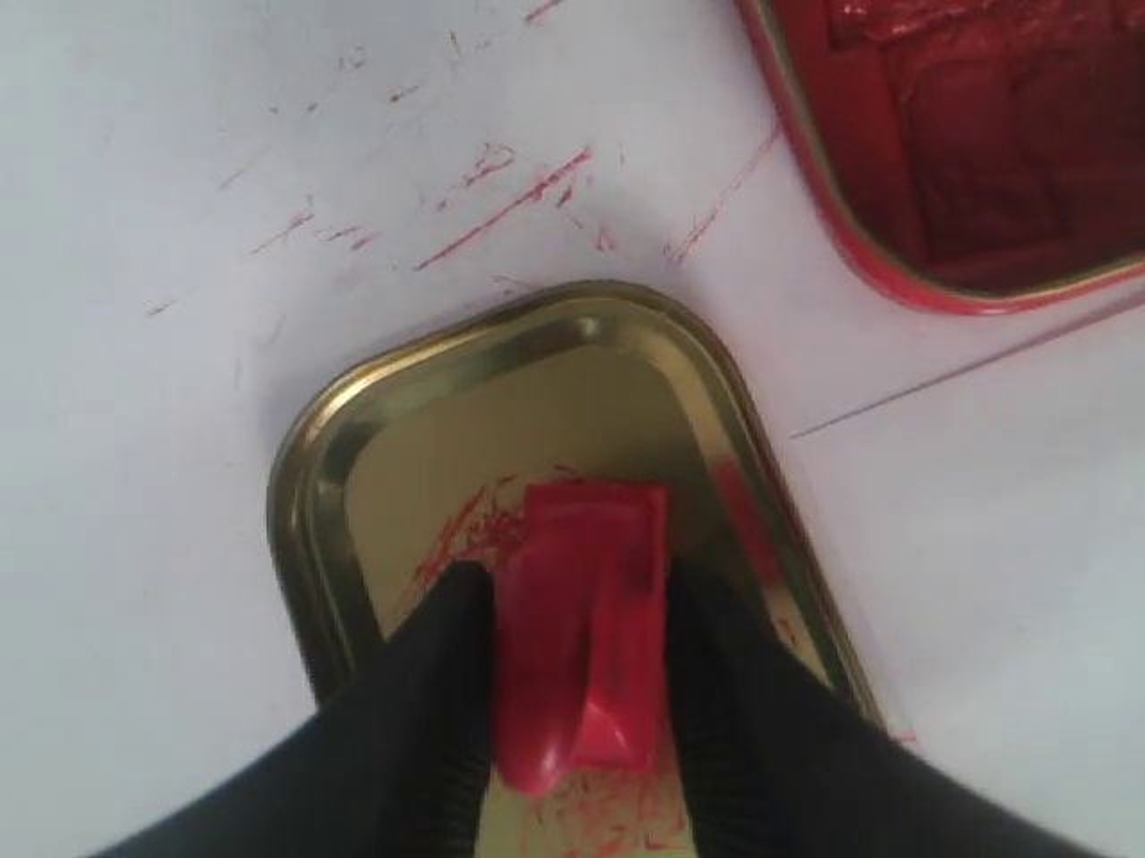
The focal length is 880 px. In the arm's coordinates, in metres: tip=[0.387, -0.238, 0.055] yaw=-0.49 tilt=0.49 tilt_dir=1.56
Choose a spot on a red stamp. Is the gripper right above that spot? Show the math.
Red stamp: pixel (584, 626)
Where the gripper would land: (582, 622)
Error right in the image ≈ 0.004 m
Error up in the image ≈ 0.002 m
Image right, in the arm's axes = (cos(yaw), sin(yaw)) = (cos(-0.49), sin(-0.49)) = (0.882, -0.471)
Image up, in the arm's axes = (-sin(yaw), cos(yaw)) = (0.471, 0.882)
Move = error right × image right + error up × image up = 0.004 × (0.882, -0.471) + 0.002 × (0.471, 0.882) = (0.004, 0.000) m
Target = tip + move = (0.387, -0.238) + (0.004, 0.000) = (0.391, -0.238) m
Length of the move = √(0.004² + 0.000²) = 0.004 m
Lined up (within 0.02 m)? 0.004 < 0.02, so yes
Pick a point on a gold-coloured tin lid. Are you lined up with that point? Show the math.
Gold-coloured tin lid: pixel (294, 521)
Where the gripper would land: (582, 622)
Error right in the image ≈ -0.059 m
Error up in the image ≈ 0.011 m
Image right, in the arm's axes = (cos(yaw), sin(yaw)) = (cos(-0.49), sin(-0.49)) = (0.882, -0.471)
Image up, in the arm's axes = (-sin(yaw), cos(yaw)) = (0.471, 0.882)
Move = error right × image right + error up × image up = -0.059 × (0.882, -0.471) + 0.011 × (0.471, 0.882) = (-0.047, 0.037) m
Target = tip + move = (0.387, -0.238) + (-0.047, 0.037) = (0.340, -0.201) m
Length of the move = √((-0.047)² + 0.037²) = 0.060 m
Lined up (within 0.02 m)? 0.060 ≥ 0.02, so no
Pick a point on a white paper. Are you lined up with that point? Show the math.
White paper: pixel (1022, 538)
Where the gripper would land: (582, 622)
Error right in the image ≈ 0.064 m
Error up in the image ≈ 0.009 m
Image right, in the arm's axes = (cos(yaw), sin(yaw)) = (cos(-0.49), sin(-0.49)) = (0.882, -0.471)
Image up, in the arm's axes = (-sin(yaw), cos(yaw)) = (0.471, 0.882)
Move = error right × image right + error up × image up = 0.064 × (0.882, -0.471) + 0.009 × (0.471, 0.882) = (0.061, -0.022) m
Target = tip + move = (0.387, -0.238) + (0.061, -0.022) = (0.448, -0.260) m
Length of the move = √(0.061² + (-0.022)²) = 0.065 m
Lined up (within 0.02 m)? 0.065 ≥ 0.02, so no
